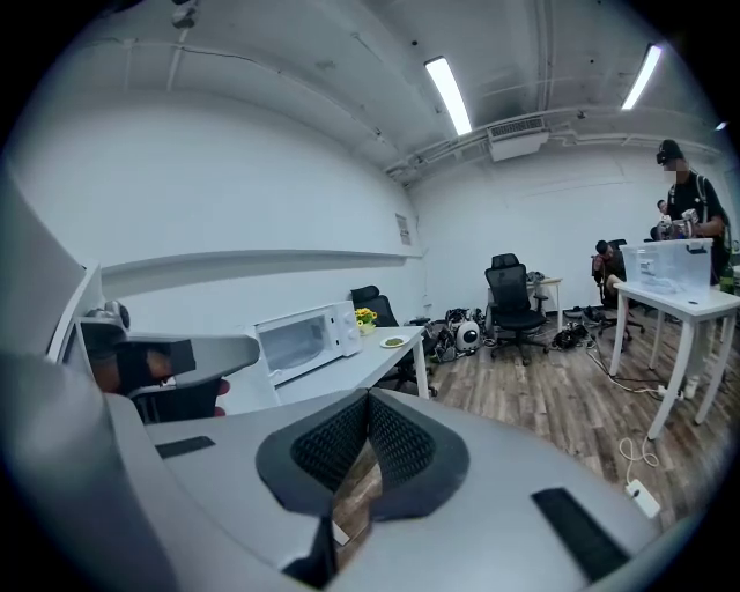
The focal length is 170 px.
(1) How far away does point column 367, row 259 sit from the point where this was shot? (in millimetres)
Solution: approx. 2253 mm
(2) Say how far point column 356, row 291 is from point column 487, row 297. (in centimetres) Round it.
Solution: approx. 244 cm
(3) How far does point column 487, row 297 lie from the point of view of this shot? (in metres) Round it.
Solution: approx. 2.83 m
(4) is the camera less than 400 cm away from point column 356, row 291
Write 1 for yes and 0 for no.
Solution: 1
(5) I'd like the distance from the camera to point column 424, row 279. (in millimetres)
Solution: approx. 3466 mm
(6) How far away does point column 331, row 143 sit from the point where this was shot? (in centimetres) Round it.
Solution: approx. 174 cm
